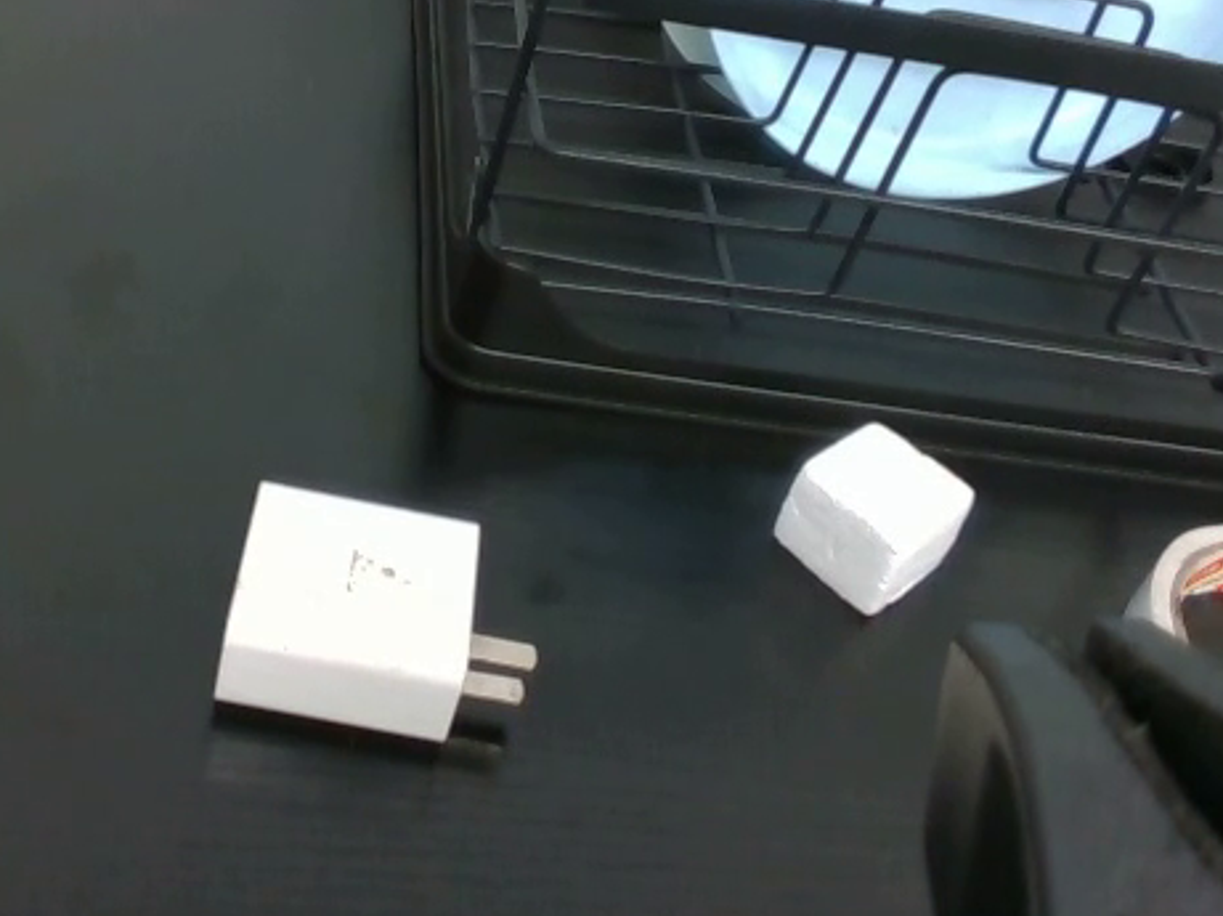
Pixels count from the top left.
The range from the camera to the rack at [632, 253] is 19.3 inches.
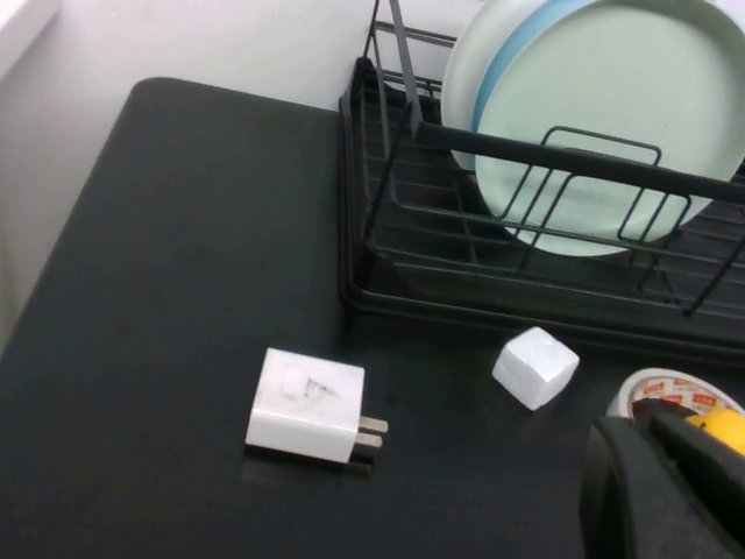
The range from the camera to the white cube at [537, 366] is 16.1 inches.
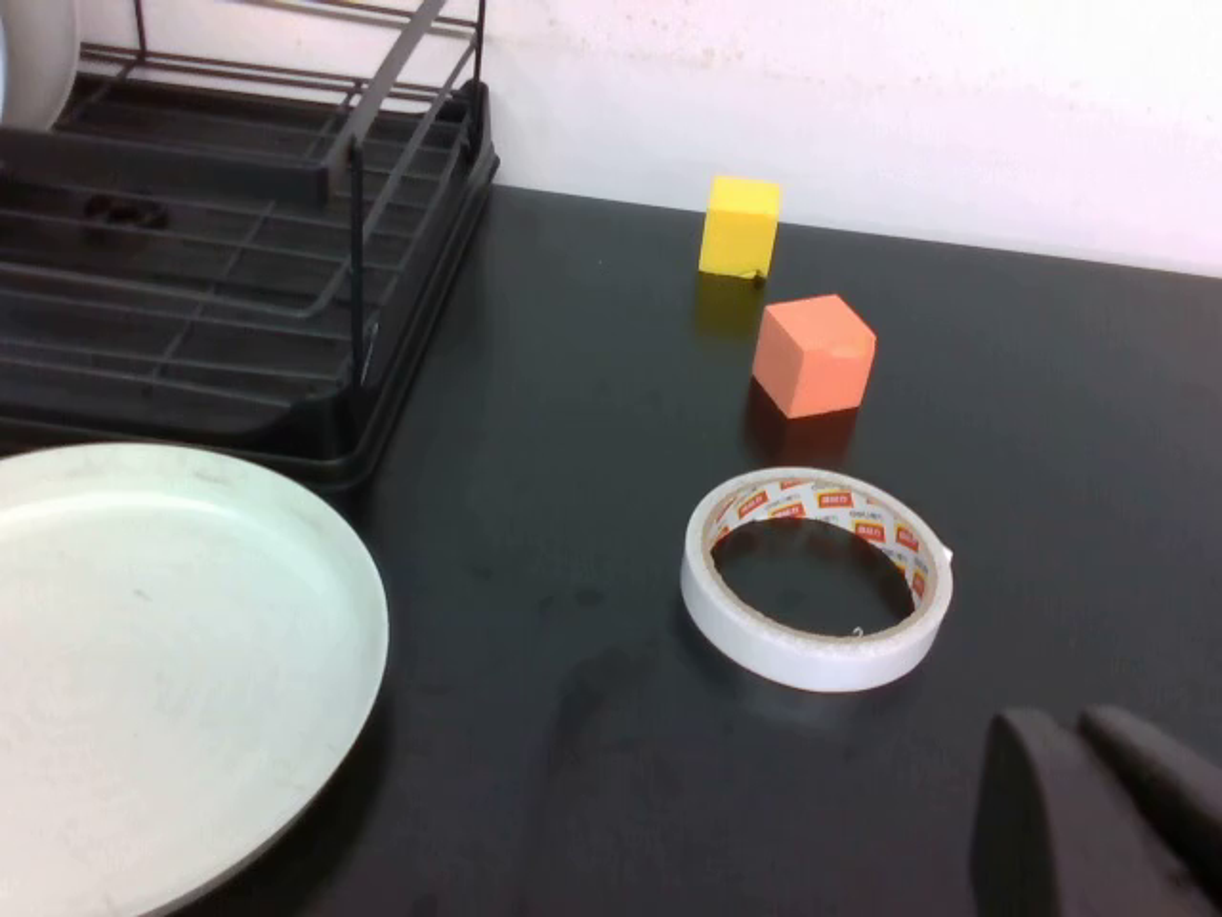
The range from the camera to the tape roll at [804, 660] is 15.3 inches.
